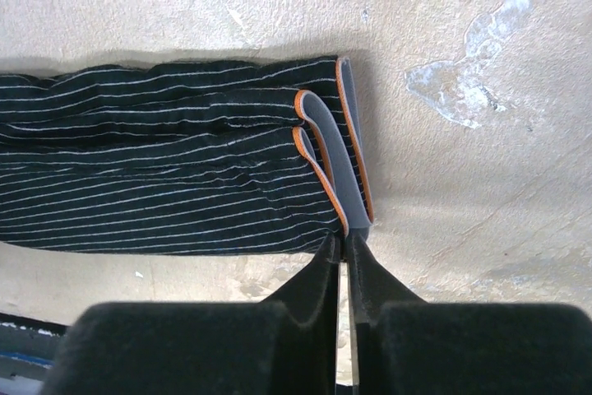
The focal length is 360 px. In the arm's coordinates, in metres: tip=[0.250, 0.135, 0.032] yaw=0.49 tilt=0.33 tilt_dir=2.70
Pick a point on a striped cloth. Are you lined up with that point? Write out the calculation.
Striped cloth: at (178, 158)
Going straight down, the gripper lands at: (354, 206)
Gap right in the picture: about -0.073 m
Gap up in the picture: about 0.027 m
Picture right, in the arm's axes = (cos(yaw), sin(yaw)) = (cos(0.49), sin(0.49)) = (0.882, 0.471)
Picture up, in the arm's axes = (-sin(yaw), cos(yaw)) = (-0.471, 0.882)
Move = gap right * picture right + gap up * picture up = -0.073 * (0.882, 0.471) + 0.027 * (-0.471, 0.882) = (-0.077, -0.011) m
Target = tip + move = (0.250, 0.135) + (-0.077, -0.011) = (0.173, 0.124) m
Distance to move = sqrt((-0.077)^2 + (-0.011)^2) = 0.078 m
Lined up (within 0.02 m)? 0.078 >= 0.02, so no
